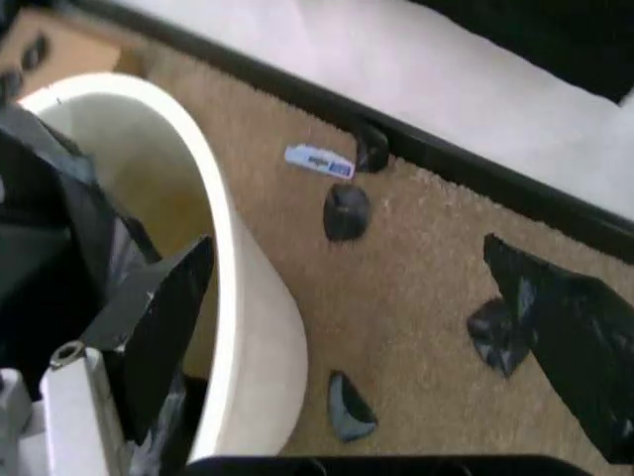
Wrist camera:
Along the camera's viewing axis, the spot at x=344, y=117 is 0.457 m out.
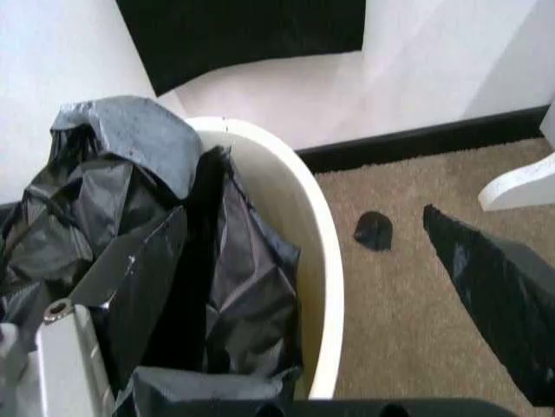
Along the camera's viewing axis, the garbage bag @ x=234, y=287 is 0.177 m out.
